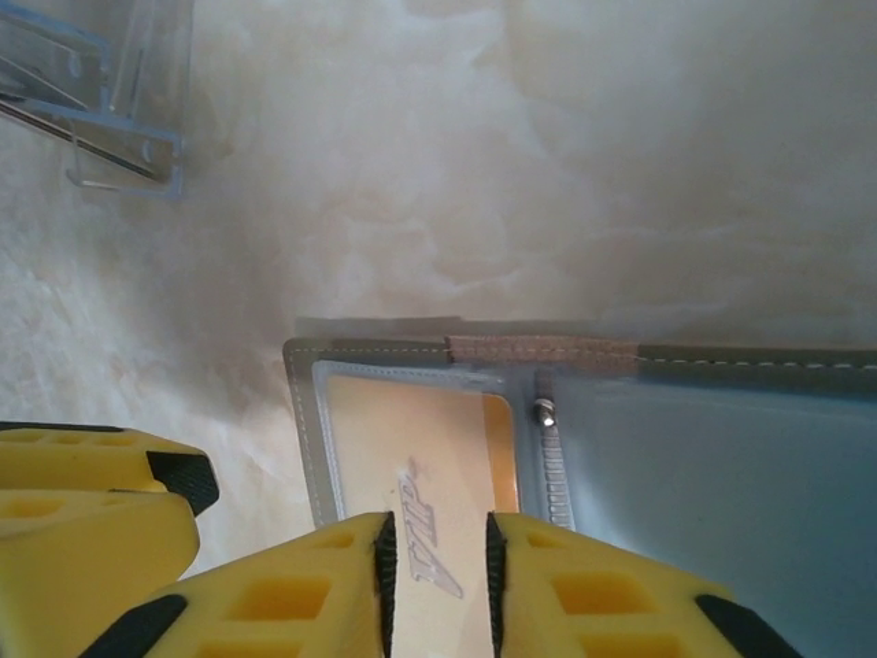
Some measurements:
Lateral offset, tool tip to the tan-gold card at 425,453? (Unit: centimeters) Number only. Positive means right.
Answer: -0.4
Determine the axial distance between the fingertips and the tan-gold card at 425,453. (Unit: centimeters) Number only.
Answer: 3.1
